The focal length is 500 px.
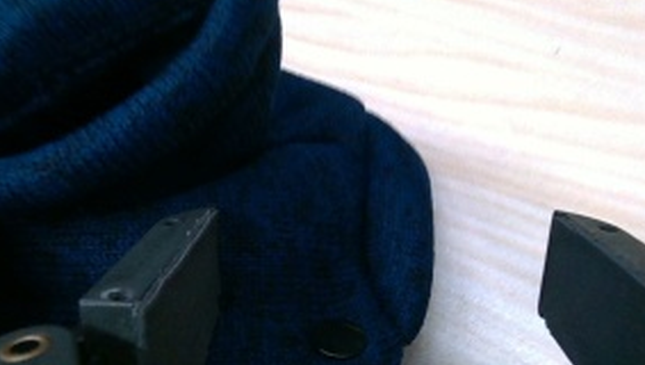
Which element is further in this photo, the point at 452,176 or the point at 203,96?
the point at 452,176

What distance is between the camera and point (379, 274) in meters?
0.122

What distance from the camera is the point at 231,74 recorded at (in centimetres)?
8.7

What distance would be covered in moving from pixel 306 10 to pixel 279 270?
15.1cm

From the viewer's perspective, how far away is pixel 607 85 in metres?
0.176

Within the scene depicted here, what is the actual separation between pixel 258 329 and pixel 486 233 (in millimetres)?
86

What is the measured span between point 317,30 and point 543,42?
0.091 metres

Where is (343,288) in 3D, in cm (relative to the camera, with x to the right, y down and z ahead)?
(0.5, 2.4, 11.3)

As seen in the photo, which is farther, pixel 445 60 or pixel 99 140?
pixel 445 60

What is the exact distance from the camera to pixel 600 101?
173mm

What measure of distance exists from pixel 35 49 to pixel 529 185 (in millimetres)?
141

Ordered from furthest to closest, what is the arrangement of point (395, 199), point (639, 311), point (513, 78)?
point (513, 78), point (395, 199), point (639, 311)

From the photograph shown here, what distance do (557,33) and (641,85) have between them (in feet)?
0.123

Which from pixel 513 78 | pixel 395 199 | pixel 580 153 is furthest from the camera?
pixel 513 78

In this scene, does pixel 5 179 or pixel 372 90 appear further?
pixel 372 90

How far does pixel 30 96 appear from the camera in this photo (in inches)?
3.38

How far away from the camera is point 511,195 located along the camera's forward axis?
0.160 m

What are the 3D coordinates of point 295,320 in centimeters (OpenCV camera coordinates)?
(-0.6, 2.9, 10.3)

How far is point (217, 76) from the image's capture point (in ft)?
0.283

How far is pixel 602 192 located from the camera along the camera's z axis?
0.155 meters

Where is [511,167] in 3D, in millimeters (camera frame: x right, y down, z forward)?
(64, -5, 165)

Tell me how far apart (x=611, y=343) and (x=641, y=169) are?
0.348 ft

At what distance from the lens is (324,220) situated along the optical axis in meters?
0.120
